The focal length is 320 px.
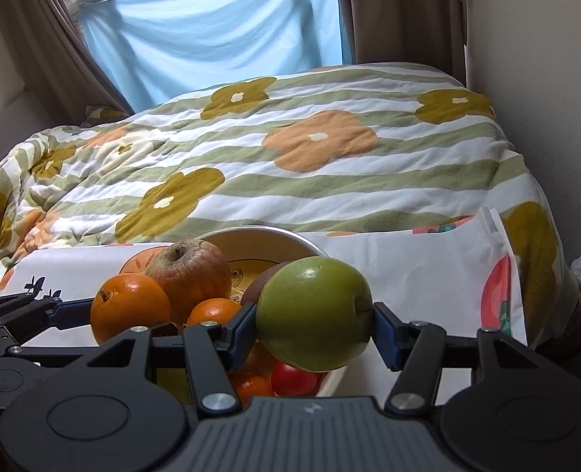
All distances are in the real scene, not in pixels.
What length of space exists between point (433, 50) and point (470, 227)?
119.5cm

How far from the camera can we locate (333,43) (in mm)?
1274

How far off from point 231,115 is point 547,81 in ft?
3.131

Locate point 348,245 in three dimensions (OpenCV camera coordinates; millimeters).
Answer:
(54, 8, 296)

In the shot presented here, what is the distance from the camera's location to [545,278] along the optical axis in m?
0.388

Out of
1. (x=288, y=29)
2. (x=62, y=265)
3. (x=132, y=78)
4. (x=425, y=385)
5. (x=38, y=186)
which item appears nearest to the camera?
(x=425, y=385)

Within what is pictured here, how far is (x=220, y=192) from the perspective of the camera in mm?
690

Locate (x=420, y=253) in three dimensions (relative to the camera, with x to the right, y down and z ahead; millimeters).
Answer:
(115, 15, 269)

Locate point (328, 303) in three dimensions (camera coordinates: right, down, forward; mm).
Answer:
(13, 25, 114)

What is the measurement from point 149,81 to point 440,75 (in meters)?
1.382

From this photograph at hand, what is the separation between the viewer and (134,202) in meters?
0.794

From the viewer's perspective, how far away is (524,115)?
71.8 centimetres

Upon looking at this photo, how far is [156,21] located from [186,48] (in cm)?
22.1

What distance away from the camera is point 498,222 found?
0.789 ft

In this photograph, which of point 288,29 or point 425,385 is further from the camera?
point 288,29

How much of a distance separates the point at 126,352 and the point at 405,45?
1.400m

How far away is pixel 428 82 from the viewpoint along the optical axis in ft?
2.942

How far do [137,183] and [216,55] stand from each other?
2.792 feet

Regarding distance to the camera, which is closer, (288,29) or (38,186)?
(38,186)

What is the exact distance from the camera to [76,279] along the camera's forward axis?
0.350 meters

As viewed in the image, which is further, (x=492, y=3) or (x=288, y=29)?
(x=288, y=29)

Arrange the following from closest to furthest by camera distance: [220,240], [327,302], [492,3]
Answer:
[327,302], [220,240], [492,3]

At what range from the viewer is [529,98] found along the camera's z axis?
666mm
